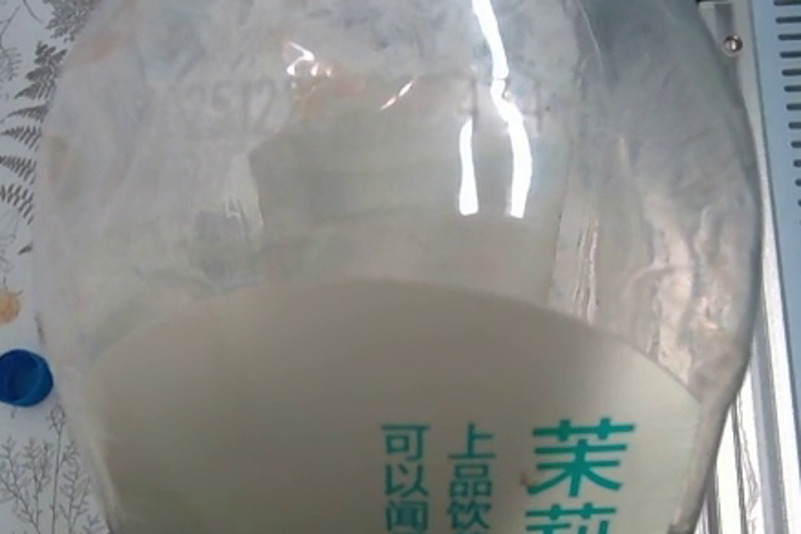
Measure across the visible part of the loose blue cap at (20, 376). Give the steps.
Real size ≈ 3.1 cm
Endpoints: (20, 350), (20, 406)
Size in pixels = 406 − 350 = 56 px
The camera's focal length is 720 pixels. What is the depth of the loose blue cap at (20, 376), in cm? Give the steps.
Depth = focal length × real size ÷ size in pixels = 720 × 3.1 ÷ 56 = 39.9 cm
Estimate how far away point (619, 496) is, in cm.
4.7
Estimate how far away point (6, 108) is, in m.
0.437
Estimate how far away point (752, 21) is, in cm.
39.5
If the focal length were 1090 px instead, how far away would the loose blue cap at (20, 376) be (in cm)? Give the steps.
Depth = focal length × real size ÷ size in pixels = 1090 × 3.1 ÷ 56 = 60.3 cm
